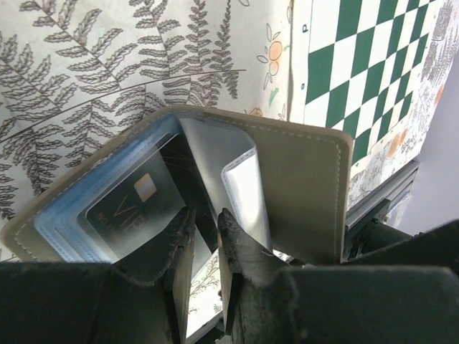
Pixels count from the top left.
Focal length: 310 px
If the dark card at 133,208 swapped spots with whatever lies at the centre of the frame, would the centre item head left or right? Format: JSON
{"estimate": "left"}
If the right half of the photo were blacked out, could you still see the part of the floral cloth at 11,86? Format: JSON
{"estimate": "yes"}
